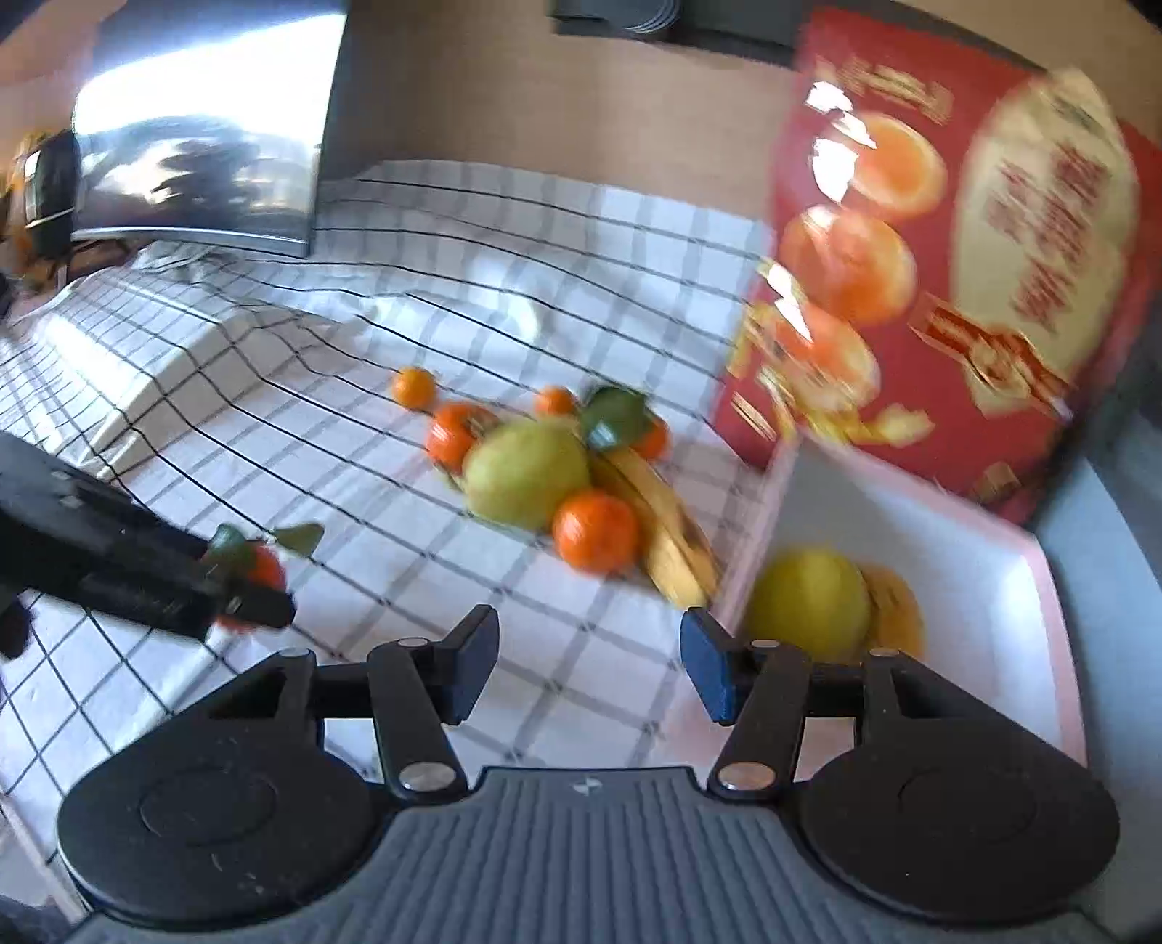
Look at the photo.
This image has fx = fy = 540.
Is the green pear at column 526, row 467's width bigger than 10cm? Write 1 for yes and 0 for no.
0
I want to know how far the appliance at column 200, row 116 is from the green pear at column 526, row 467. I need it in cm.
approx. 56.4cm
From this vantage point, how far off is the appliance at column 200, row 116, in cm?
approx. 36.9cm
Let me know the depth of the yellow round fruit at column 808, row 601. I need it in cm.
approx. 22.2cm
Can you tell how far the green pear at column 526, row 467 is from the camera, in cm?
approx. 27.7cm
